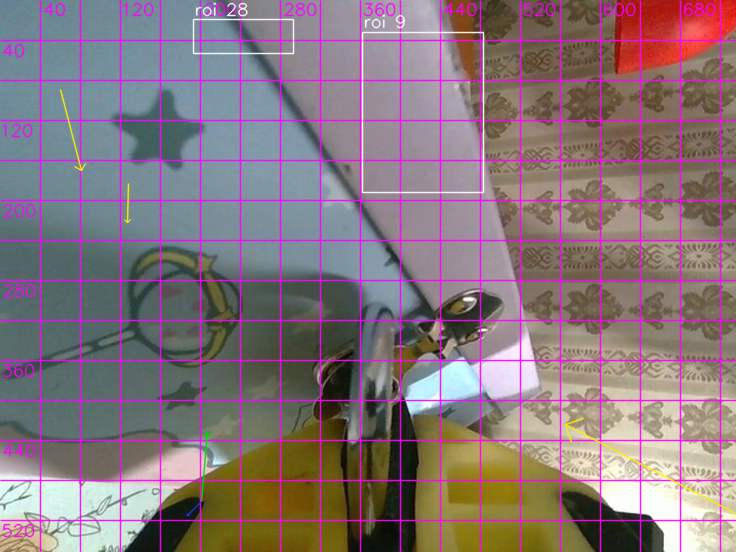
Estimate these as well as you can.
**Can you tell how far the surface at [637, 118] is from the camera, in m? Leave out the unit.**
0.596

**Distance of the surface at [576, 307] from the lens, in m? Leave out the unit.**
0.623

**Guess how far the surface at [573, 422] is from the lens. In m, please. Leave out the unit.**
0.621

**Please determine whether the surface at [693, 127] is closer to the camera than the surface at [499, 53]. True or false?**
True.

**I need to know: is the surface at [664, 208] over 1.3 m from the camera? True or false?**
False.

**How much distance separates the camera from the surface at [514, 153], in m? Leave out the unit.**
0.664

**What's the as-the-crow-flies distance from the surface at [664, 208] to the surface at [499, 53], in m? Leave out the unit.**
0.320

